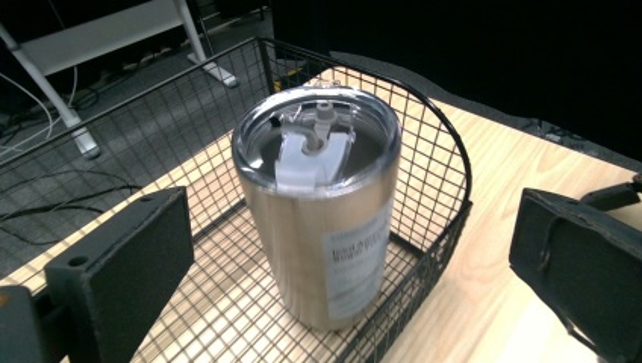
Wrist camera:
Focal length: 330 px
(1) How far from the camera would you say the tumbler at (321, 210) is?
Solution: Approximately 14.9 centimeters.
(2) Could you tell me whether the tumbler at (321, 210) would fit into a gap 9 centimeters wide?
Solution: yes
